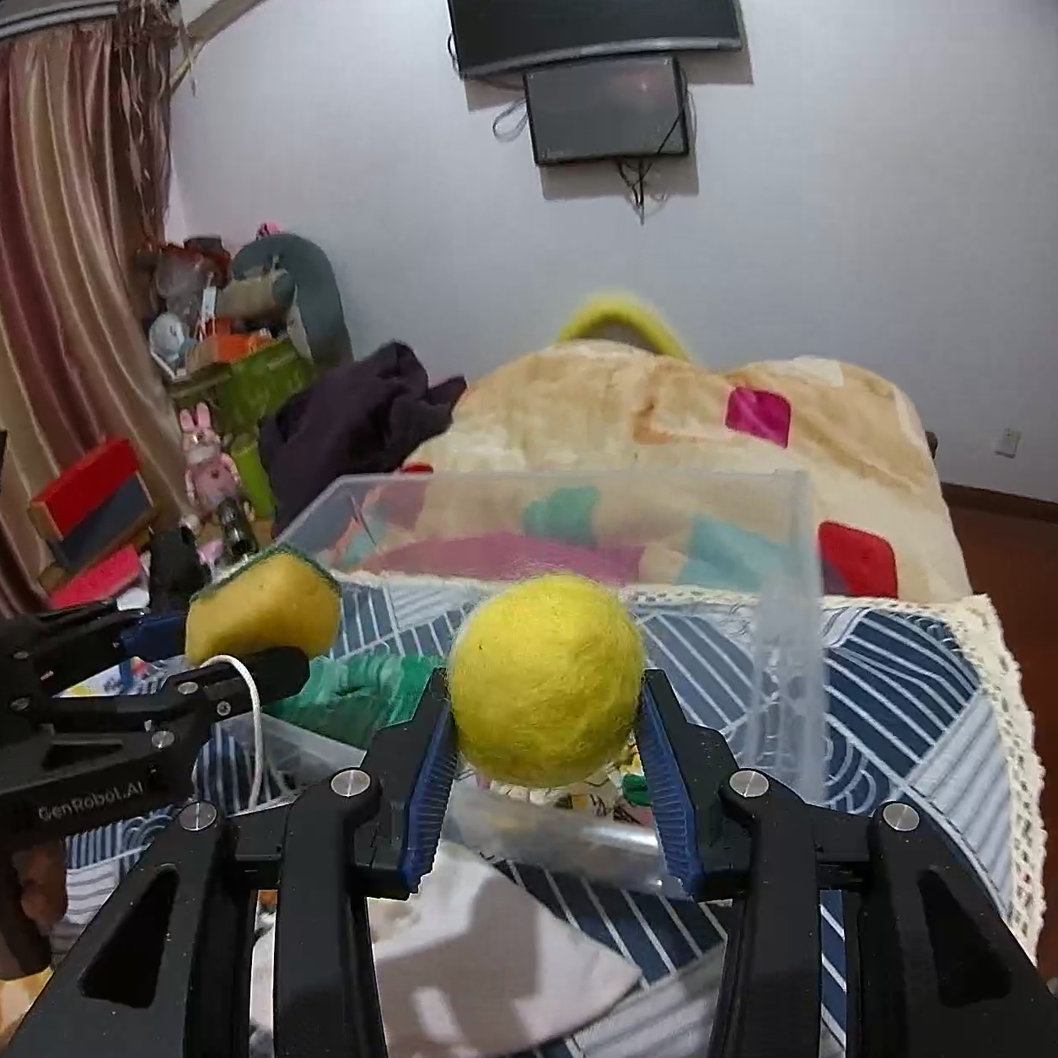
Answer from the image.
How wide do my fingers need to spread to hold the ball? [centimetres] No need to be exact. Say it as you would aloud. four centimetres
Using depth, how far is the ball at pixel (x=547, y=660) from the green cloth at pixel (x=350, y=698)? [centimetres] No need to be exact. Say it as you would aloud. twelve centimetres
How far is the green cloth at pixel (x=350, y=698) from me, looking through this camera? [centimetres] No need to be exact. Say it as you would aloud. nineteen centimetres
